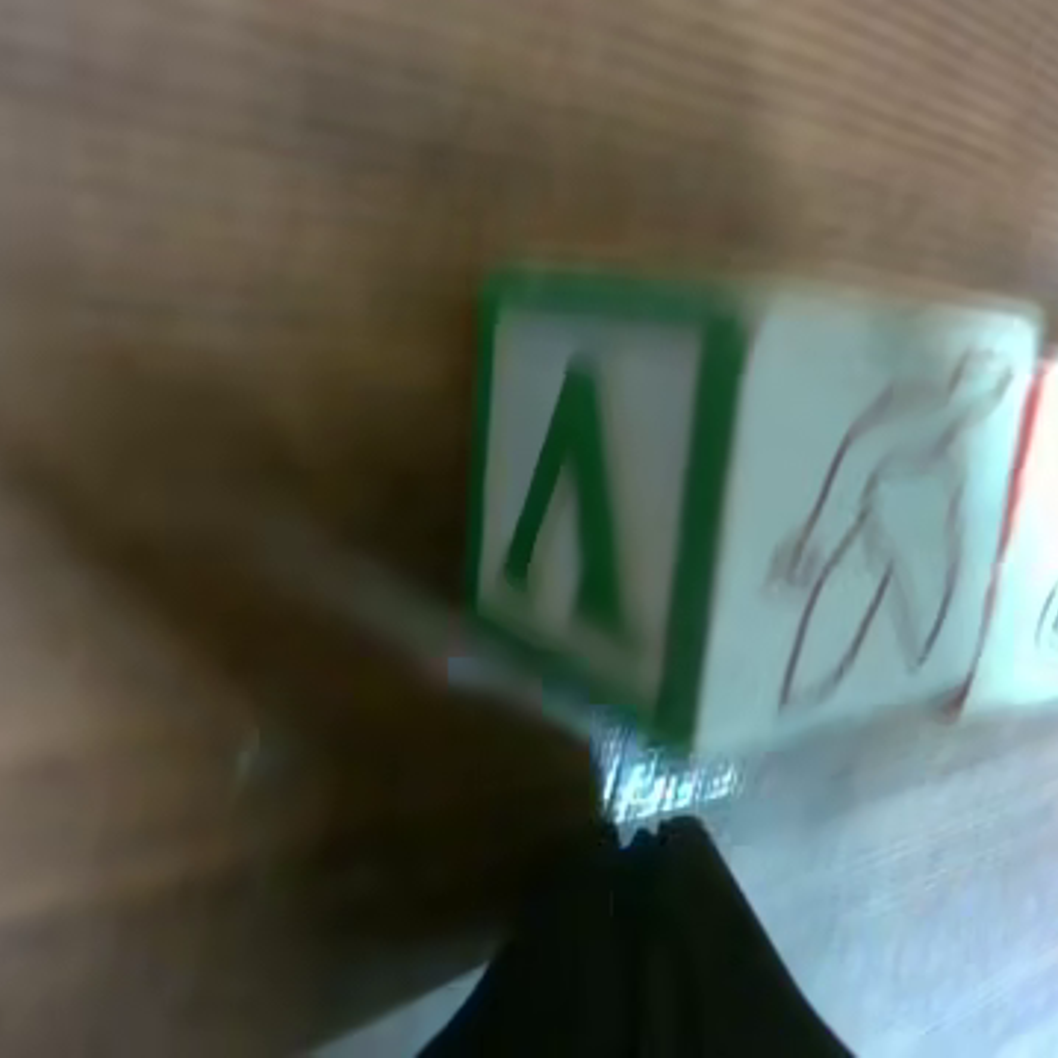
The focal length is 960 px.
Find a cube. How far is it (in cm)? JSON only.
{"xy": [803, 540], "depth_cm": 6.0}
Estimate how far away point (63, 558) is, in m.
0.061
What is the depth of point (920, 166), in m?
0.103
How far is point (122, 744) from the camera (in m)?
0.066
